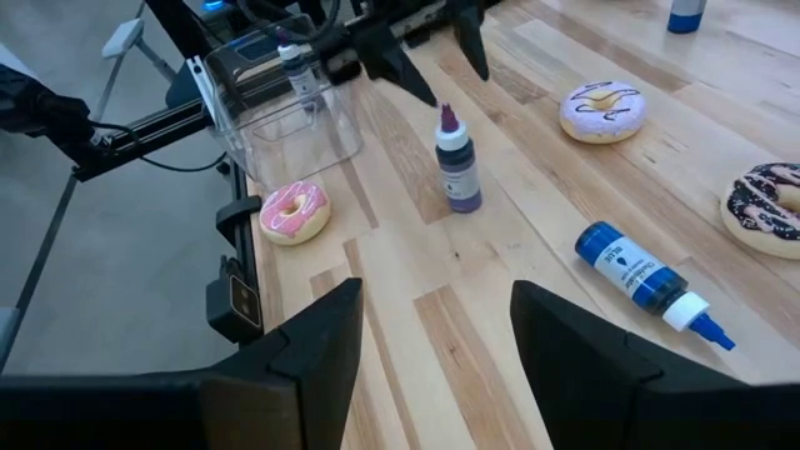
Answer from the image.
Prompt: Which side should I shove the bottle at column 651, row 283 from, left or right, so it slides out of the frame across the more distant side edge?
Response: right

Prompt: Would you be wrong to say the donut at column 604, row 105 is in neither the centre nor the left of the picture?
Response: no

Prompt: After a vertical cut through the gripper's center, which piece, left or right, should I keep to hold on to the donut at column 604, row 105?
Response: right

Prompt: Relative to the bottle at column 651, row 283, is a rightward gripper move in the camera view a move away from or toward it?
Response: toward

